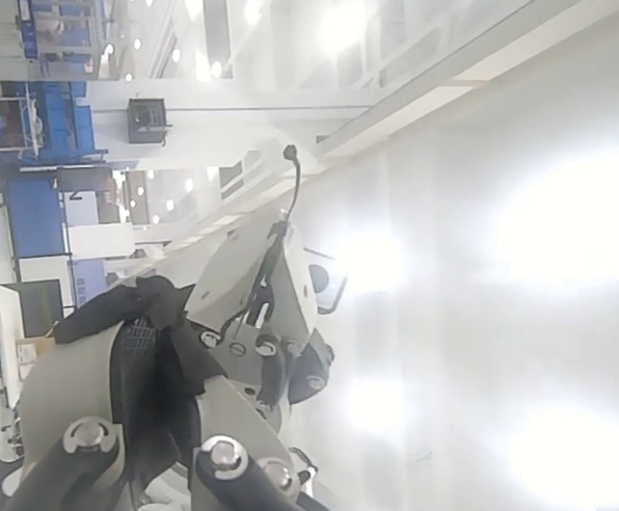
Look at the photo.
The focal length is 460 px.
For this image, determine the depth of pixel x=410, y=0.
(A) 4.60 meters (B) 3.12 meters
(A) 4.60 meters

So how far is pixel x=77, y=74 from pixel x=410, y=0?
(A) 1.68 meters (B) 3.59 meters
(B) 3.59 meters

How much is the distance from pixel x=573, y=43 to pixel x=22, y=213?
(A) 5.49 meters (B) 11.39 meters
(A) 5.49 meters

Does the camera see pixel x=404, y=254 at a greater distance than pixel x=573, y=43?
(A) Yes (B) No
(A) Yes

